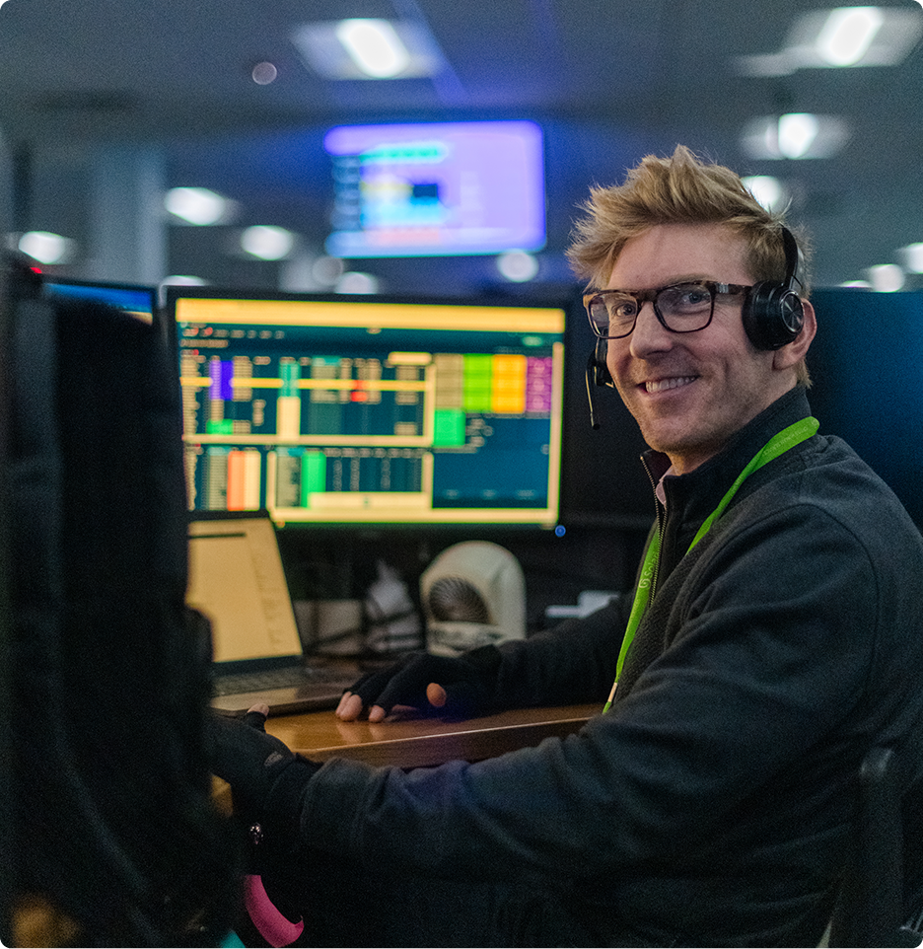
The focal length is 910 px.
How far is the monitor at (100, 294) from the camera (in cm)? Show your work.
Edge pixels: (47, 278), (154, 308)
Actual span ≈ 16.0 cm
Apparent span = √((154 - 47)² + (308 - 278)²) = 111 px
Depth = focal length · actual span / apparent span = 910 · 16.0 / 111 = 131.2 cm
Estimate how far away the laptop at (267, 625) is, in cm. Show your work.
Edge pixels: (239, 511), (239, 716)
Actual span ≈ 31.8 cm
Apparent span = 716 - 511 = 205 px
Depth = focal length · actual span / apparent span = 910 · 31.8 / 205 = 141.2 cm
